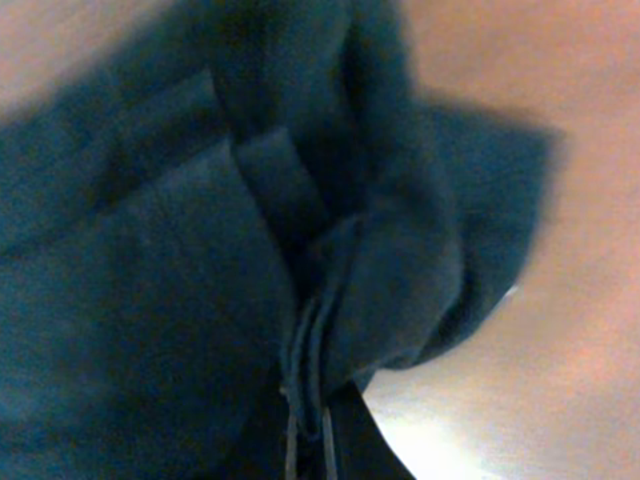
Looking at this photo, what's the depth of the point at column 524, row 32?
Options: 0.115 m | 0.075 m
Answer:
0.115 m
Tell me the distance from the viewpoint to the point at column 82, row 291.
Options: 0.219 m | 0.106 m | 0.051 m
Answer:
0.106 m
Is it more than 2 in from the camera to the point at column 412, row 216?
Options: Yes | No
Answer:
Yes
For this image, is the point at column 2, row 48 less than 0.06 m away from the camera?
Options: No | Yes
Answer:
No
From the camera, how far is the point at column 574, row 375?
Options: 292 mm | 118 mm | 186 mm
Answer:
118 mm
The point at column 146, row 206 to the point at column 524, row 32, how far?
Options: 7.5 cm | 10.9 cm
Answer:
10.9 cm
